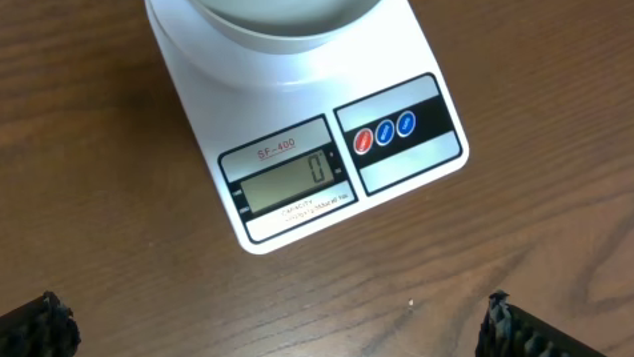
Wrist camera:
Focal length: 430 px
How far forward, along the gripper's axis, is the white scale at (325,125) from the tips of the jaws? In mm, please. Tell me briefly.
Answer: 169 millimetres more.
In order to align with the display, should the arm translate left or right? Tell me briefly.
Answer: Going by the photo, right.
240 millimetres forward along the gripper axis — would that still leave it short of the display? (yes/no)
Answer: no
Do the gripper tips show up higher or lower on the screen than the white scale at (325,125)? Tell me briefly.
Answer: In the shot, the gripper tips appear lower than the white scale at (325,125).
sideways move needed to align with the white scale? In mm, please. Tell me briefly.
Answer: Something like 27 millimetres to the right.
